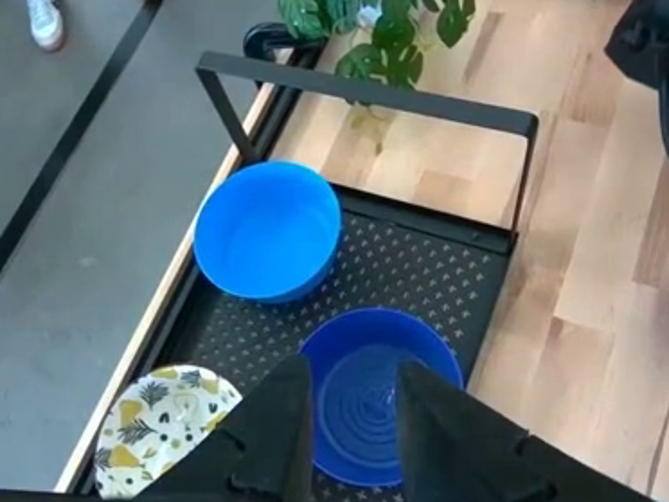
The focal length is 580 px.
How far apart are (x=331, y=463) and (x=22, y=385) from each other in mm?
1333

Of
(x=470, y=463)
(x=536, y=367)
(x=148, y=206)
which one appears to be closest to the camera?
(x=470, y=463)

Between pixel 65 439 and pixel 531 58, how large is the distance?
1.324 metres

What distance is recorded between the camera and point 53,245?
5.283 ft

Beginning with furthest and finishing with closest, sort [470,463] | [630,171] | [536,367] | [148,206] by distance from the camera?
[148,206]
[630,171]
[536,367]
[470,463]

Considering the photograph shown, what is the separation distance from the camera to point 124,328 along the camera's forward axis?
145.2 centimetres

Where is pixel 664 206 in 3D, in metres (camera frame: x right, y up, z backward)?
(0.249, 0.033, -0.453)

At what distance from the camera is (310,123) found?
547mm

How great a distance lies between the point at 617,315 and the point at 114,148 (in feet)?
5.231

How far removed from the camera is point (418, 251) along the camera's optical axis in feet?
1.553

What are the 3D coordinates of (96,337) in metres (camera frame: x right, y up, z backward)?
(-0.614, -0.222, -1.456)

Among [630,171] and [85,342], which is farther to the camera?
[85,342]

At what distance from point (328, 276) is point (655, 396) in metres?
0.249

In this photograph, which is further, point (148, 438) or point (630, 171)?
point (630, 171)

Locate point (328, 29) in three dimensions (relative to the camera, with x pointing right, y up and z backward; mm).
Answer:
(-7, 195, -525)

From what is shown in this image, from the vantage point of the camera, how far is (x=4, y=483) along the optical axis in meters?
1.340

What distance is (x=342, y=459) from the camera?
1.327 ft

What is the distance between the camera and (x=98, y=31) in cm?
195.8

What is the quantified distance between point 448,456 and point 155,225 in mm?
1581

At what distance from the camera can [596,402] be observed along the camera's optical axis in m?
0.403

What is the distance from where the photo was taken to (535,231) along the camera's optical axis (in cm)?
46.4

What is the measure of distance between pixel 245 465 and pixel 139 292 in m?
1.512

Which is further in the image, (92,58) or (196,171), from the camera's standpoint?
(92,58)
